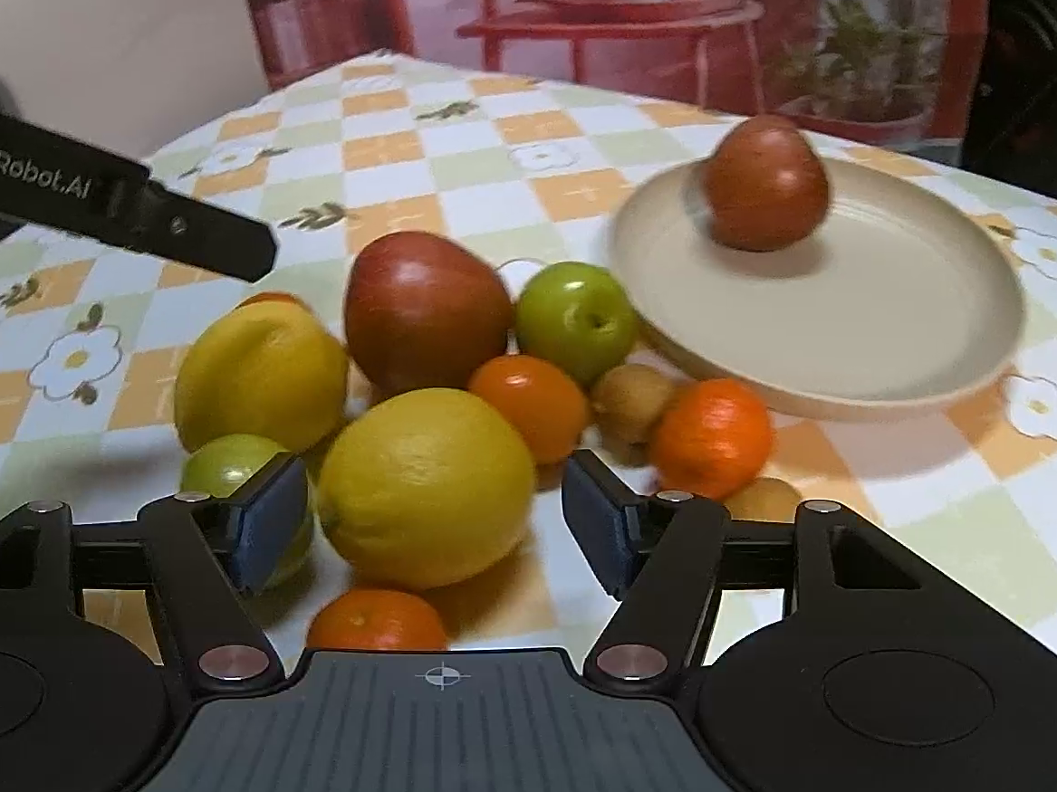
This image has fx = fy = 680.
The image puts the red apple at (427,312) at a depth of 8.8in.
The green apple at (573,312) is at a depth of 9.0in.
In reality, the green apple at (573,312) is 1.7in wide.
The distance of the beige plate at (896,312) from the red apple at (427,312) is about 8.1in.
